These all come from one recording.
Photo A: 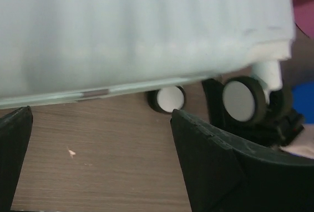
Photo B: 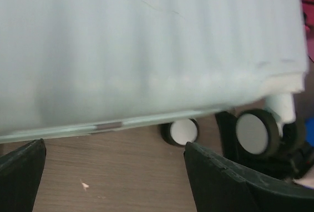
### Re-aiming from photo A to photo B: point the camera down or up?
up

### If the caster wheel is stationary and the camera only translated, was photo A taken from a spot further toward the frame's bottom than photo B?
yes

